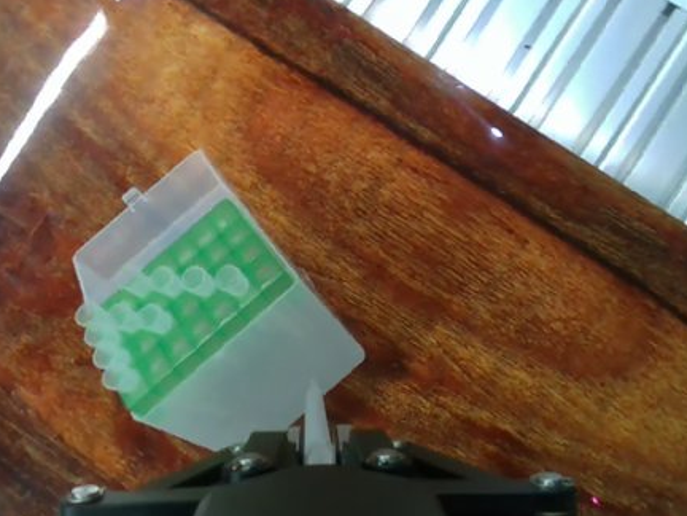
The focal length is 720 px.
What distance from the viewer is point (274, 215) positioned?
0.424 metres

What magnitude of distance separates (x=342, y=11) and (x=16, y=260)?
24.5 cm

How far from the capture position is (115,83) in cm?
43.0

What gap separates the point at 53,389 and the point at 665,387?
354 millimetres

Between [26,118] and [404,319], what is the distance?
0.842 feet

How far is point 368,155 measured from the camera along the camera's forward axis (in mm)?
426

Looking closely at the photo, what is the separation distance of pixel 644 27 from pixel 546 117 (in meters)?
0.080

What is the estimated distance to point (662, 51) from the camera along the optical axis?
431 millimetres

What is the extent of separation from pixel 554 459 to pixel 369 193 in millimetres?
186

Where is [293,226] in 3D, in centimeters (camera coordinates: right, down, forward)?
(-3.0, -1.8, 42.4)

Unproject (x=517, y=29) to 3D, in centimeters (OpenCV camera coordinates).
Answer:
(10.5, -13.8, 43.3)

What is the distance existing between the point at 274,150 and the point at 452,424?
191 millimetres

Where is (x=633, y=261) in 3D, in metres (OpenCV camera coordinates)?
(0.168, 0.002, 0.421)

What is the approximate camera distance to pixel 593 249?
422mm

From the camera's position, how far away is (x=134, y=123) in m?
0.429

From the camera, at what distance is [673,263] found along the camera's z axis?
421 mm

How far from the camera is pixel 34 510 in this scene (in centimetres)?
41.7

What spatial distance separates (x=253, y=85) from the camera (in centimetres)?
42.9
